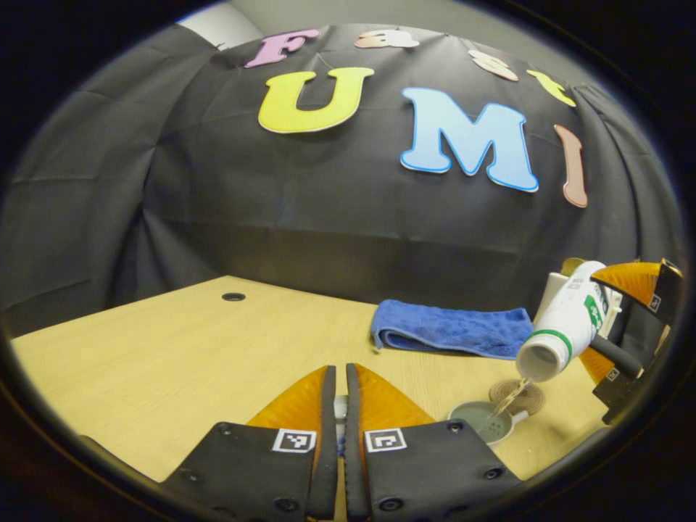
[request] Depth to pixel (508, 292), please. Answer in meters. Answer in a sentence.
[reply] Pixel (508, 292) has a depth from the camera of 0.574 meters.
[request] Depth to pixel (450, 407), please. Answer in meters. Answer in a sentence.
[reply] Pixel (450, 407) has a depth from the camera of 0.222 meters.
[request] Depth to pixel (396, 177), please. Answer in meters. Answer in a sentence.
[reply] Pixel (396, 177) has a depth from the camera of 0.593 meters.
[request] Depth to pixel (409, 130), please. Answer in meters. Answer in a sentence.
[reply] Pixel (409, 130) has a depth from the camera of 0.569 meters.
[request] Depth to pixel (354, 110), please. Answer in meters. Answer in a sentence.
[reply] Pixel (354, 110) has a depth from the camera of 0.581 meters.
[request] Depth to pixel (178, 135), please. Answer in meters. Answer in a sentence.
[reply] Pixel (178, 135) has a depth from the camera of 0.583 meters.
